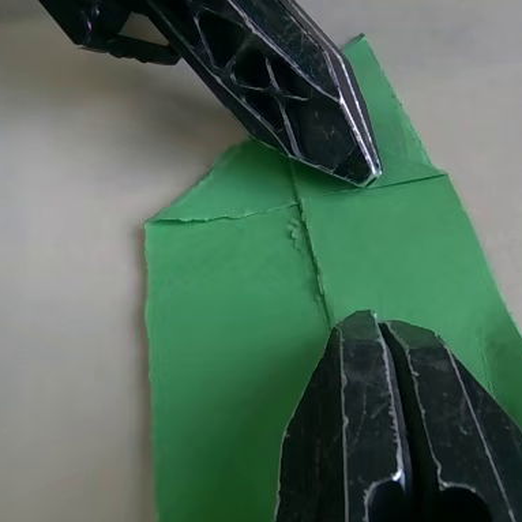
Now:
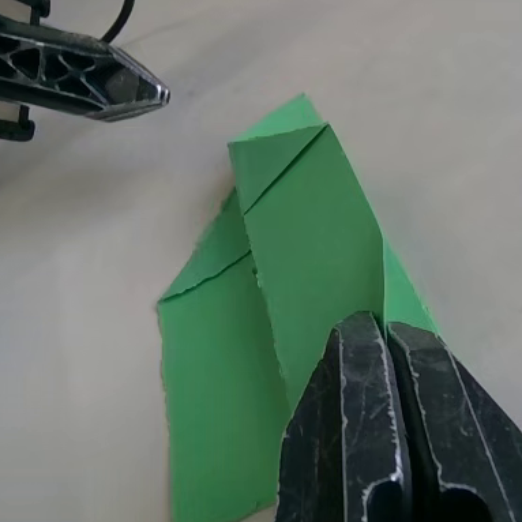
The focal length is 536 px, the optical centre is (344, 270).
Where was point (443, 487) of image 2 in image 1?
on the gripper
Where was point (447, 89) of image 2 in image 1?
out of view
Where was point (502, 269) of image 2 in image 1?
out of view
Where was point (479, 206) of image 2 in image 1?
out of view
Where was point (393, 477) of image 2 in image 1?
on the gripper
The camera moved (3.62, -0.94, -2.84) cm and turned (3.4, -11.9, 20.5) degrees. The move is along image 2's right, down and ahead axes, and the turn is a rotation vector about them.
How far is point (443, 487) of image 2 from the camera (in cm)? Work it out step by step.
Match in image 1: it moves with the camera, so can't triangulate
Estimated depth ≈ 5.7 cm
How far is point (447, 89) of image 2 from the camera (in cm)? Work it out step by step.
Match in image 1: out of view, so can't triangulate
Estimated depth ≈ 16.2 cm
